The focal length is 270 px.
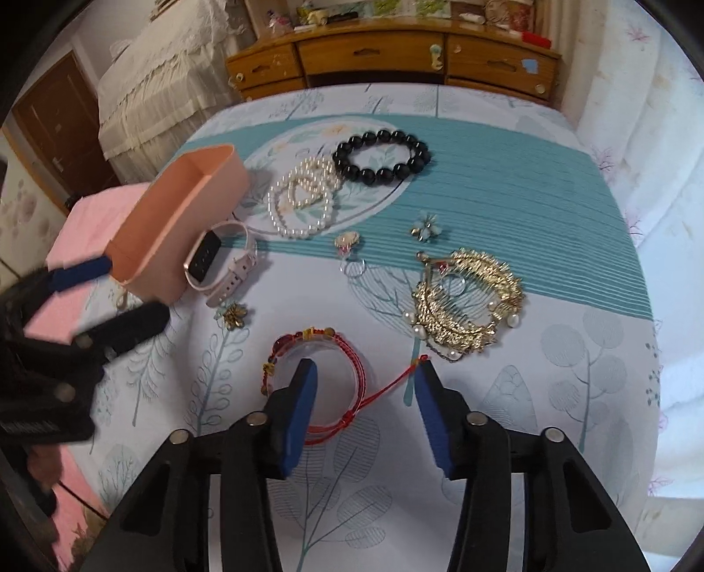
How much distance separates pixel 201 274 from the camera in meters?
0.197

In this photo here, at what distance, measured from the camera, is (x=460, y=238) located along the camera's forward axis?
18.4 centimetres

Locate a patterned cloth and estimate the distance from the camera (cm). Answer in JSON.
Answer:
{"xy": [549, 374], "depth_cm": 13.4}

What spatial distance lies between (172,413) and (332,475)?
0.132m

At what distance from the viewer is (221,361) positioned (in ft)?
0.553

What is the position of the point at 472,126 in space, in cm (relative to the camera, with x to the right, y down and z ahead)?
(12.8, -21.0, 25.2)

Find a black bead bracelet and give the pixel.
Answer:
(383, 156)

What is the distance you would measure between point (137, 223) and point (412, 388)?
0.336 m

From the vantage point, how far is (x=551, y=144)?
0.231m

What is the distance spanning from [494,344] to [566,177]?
21.6 cm

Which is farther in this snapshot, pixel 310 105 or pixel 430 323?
pixel 310 105

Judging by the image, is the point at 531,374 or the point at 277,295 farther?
the point at 277,295

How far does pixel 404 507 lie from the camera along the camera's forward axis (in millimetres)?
116

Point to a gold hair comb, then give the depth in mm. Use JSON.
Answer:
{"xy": [466, 303], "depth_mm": 163}

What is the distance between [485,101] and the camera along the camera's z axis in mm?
284

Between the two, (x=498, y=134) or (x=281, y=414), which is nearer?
(x=281, y=414)

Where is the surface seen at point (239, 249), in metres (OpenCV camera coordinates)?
(-0.107, -0.046, 0.210)

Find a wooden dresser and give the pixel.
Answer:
(396, 57)

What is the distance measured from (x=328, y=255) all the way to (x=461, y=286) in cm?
9.6

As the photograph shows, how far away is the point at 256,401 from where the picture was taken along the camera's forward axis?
0.154m

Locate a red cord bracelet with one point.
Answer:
(325, 352)

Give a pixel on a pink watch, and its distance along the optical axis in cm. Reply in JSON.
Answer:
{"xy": [219, 260], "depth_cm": 20.9}

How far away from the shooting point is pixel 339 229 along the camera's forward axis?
7.96 inches
